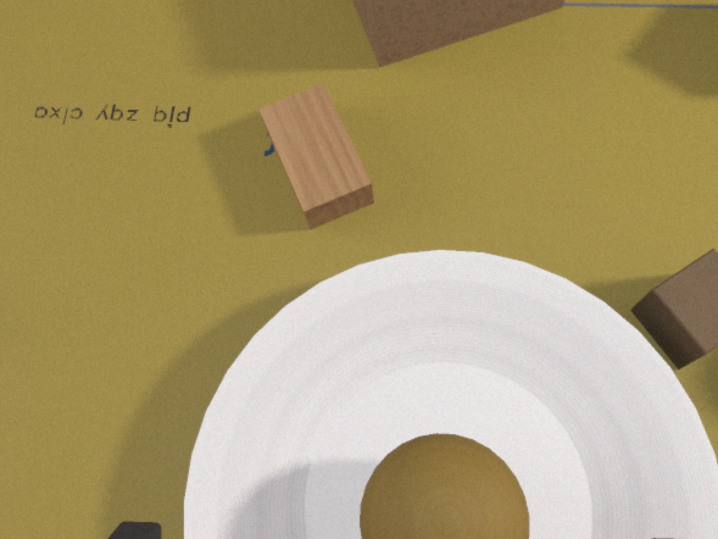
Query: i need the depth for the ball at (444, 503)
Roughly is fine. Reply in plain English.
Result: It's about 22 centimeters away.
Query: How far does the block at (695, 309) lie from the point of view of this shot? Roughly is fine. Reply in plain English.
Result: I'd say 27 centimeters.
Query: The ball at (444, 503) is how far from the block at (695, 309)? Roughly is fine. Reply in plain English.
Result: Somewhere around 12 centimeters.
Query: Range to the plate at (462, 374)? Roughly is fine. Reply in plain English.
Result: The depth is 29 centimeters.
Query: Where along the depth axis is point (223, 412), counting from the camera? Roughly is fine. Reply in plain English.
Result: The camera is 27 centimeters from point (223, 412).
